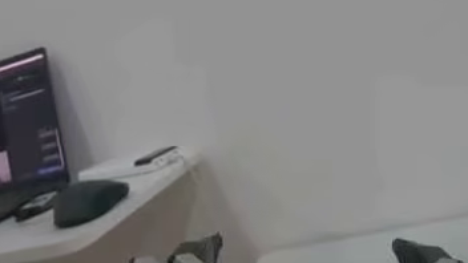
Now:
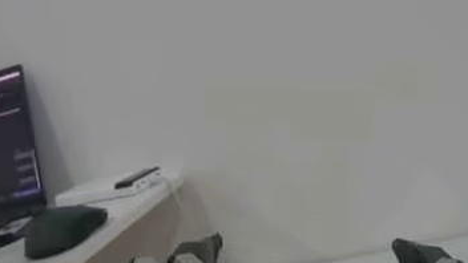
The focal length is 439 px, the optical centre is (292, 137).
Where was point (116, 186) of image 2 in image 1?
[136, 163]
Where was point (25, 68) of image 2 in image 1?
[49, 50]
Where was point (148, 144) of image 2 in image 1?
[165, 124]
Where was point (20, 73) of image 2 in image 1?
[44, 56]
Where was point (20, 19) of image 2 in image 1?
[43, 3]
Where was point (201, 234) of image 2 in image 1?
[216, 211]
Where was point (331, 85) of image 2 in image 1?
[343, 67]
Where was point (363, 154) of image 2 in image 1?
[373, 135]
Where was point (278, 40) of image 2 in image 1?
[291, 23]
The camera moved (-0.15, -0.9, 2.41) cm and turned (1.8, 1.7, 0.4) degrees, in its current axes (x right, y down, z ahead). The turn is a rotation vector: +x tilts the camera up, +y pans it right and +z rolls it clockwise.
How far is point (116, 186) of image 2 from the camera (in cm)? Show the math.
In image 1: (136, 163)
Lens distortion: small
Corrected for the turn = (136, 163) rotated by (-1.8, -1.7, -0.4) degrees = (121, 178)
Parallax in y = 178 - 186 = -8 px, too small to triangulate
Depth ≈ 65.9 cm
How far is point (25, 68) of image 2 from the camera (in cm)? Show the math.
In image 1: (49, 50)
Lens distortion: small
Corrected for the turn = (49, 50) rotated by (-1.8, -1.7, -0.4) degrees = (33, 65)
Parallax in x = 33 - 25 = 8 px, too small to triangulate
Depth ≈ 76.1 cm
